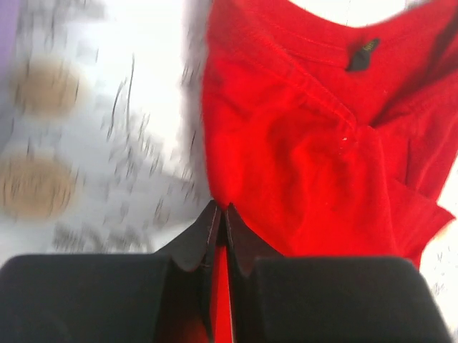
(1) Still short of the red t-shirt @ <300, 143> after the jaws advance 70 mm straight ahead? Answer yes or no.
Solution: no
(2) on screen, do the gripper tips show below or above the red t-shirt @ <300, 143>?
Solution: below
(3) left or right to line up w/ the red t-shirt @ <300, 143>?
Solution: right
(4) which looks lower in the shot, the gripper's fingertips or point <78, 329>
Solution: point <78, 329>
